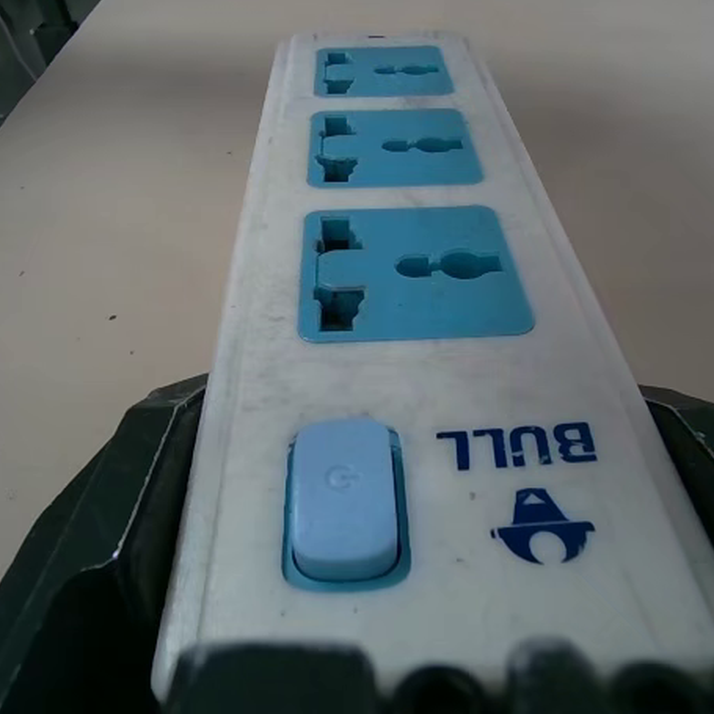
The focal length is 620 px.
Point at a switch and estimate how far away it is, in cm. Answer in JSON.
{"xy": [342, 493], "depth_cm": 6.4}
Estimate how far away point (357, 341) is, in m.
0.079
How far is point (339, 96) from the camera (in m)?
0.133
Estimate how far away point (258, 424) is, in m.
0.071
